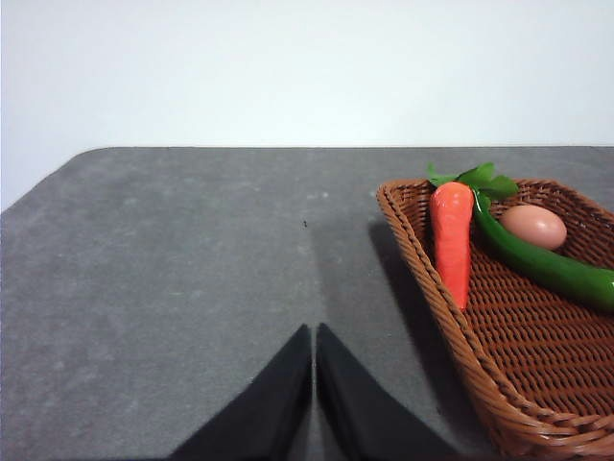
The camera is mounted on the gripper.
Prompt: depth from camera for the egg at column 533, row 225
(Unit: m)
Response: 0.398 m

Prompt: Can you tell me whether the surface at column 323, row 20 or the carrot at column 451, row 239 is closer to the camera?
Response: the carrot at column 451, row 239

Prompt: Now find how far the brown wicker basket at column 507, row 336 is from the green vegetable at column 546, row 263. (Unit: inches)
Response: 3.3 in

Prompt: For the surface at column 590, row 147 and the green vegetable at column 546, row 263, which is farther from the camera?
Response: the surface at column 590, row 147

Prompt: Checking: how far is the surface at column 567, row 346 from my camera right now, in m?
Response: 0.304 m

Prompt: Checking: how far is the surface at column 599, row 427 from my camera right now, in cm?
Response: 18.5 cm

